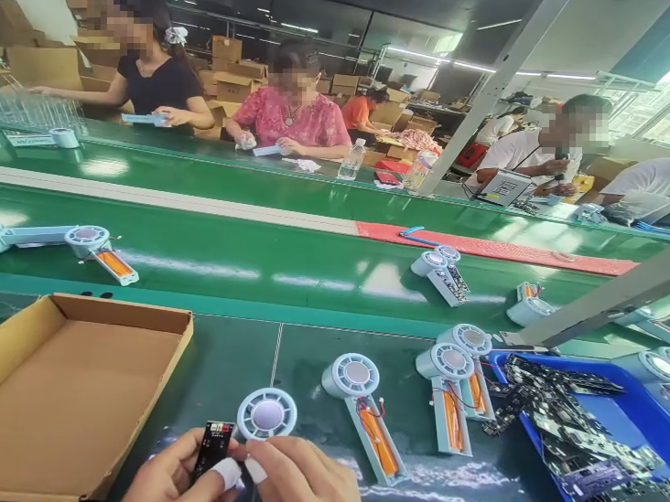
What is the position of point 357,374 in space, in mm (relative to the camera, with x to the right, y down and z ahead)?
(25, 194, 360)

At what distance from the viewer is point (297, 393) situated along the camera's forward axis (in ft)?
1.235

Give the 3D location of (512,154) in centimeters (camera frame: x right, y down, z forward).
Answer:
(84.1, -61.9, 142.2)

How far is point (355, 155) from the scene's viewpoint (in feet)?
3.581

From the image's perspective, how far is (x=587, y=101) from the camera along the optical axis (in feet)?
4.228

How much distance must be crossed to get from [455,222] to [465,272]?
0.685m

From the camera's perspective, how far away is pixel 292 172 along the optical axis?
3.369 feet

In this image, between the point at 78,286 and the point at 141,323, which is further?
the point at 78,286

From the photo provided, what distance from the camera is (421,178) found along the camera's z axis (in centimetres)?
108.2

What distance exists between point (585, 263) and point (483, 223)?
0.436m

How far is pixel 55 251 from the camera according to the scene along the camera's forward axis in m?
0.484

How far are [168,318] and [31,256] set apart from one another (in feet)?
1.172

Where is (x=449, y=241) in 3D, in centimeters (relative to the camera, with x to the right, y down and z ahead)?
(31.5, -3.9, 83.0)

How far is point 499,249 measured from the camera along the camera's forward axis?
0.877 meters

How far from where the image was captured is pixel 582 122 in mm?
1398

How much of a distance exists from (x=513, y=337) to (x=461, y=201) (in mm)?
721

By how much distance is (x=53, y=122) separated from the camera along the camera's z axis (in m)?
0.836

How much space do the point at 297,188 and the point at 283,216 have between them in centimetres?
70.1

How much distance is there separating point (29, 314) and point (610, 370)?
2.868 feet
